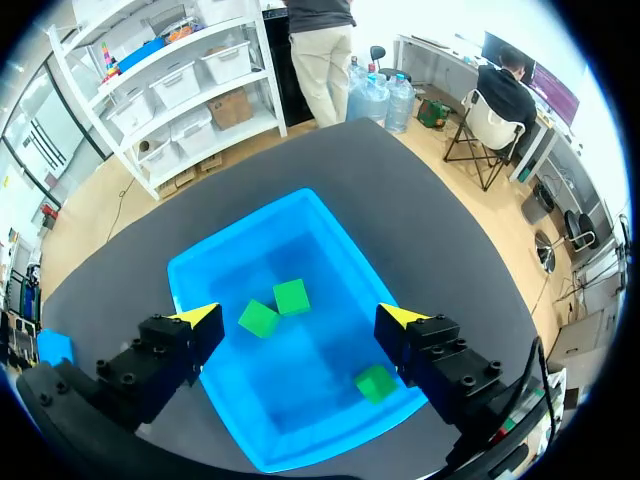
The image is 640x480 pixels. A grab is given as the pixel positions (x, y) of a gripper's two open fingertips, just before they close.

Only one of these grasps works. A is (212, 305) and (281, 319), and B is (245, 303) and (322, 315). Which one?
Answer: B

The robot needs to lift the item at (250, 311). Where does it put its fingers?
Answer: [[266, 291], [291, 329]]

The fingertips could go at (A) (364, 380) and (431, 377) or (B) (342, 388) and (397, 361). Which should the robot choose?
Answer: B

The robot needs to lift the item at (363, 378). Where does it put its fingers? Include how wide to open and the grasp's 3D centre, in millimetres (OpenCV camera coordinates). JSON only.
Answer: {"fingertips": [[351, 395], [395, 366]], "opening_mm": 53, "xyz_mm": [66, 148, 166]}

